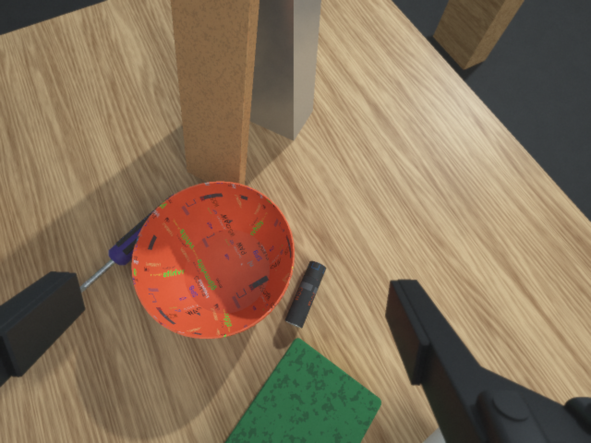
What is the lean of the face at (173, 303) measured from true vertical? 29°
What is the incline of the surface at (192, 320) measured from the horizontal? 61°
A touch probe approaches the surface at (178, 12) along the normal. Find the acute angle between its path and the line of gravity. 69°
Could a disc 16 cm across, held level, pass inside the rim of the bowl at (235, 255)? No
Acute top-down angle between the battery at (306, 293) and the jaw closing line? 68°
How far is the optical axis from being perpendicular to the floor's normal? 69°
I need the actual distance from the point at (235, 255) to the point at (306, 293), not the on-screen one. 7 cm
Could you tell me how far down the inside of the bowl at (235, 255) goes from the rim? 5 cm
